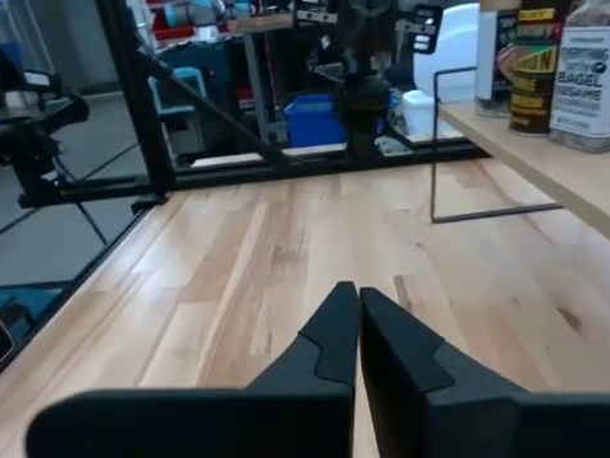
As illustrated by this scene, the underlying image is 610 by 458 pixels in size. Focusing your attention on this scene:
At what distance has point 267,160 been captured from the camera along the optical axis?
723 millimetres

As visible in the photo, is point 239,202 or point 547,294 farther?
point 239,202

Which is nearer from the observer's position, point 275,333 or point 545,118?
point 545,118

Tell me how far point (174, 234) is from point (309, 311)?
280 mm

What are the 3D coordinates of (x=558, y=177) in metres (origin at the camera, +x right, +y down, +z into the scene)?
(0.149, -0.030, 0.235)

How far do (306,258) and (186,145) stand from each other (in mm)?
2548

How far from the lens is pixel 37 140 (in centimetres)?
72.7

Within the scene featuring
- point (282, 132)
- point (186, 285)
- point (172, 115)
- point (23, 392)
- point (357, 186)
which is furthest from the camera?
point (282, 132)

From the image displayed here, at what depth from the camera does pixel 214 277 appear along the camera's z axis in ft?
1.541

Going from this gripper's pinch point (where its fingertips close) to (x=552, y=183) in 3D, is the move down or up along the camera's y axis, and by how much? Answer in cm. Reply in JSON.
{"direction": "up", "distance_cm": 4.6}

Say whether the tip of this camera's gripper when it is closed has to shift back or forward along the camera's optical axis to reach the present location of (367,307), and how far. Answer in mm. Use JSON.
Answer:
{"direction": "back", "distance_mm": 19}

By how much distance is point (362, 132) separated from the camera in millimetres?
698

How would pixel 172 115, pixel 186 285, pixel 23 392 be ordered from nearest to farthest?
pixel 23 392 < pixel 186 285 < pixel 172 115

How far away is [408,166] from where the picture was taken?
0.707 m

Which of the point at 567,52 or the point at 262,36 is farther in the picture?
the point at 262,36

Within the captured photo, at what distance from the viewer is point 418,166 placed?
2.298ft

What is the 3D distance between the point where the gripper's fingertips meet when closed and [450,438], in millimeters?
59

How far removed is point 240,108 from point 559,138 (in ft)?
9.280

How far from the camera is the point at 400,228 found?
1.682 ft

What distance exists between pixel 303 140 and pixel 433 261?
1.811 meters

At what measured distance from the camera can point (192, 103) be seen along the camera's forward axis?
68.4 cm

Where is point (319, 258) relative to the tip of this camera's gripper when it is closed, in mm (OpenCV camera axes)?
(3, 15, 366)

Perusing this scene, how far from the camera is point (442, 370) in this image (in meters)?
0.062

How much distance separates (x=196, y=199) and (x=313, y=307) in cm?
38.1

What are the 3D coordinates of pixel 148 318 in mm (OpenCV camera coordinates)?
(-157, 90, 418)

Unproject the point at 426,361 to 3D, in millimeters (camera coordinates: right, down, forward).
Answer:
(19, 21, 65)

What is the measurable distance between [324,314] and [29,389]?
37.4cm
